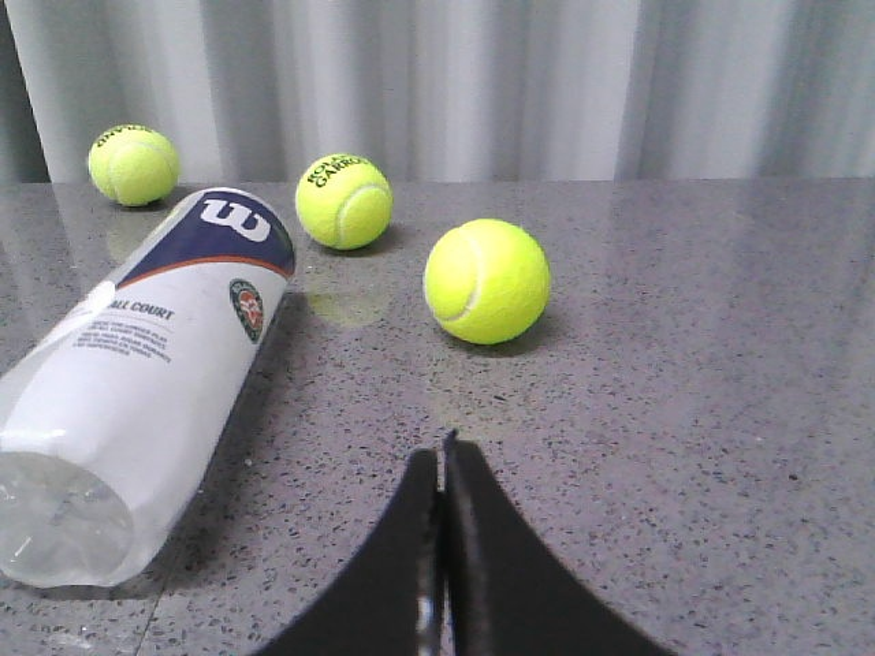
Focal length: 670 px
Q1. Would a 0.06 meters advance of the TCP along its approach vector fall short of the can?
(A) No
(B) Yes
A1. (B) Yes

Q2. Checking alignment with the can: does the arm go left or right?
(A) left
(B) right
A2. (A) left

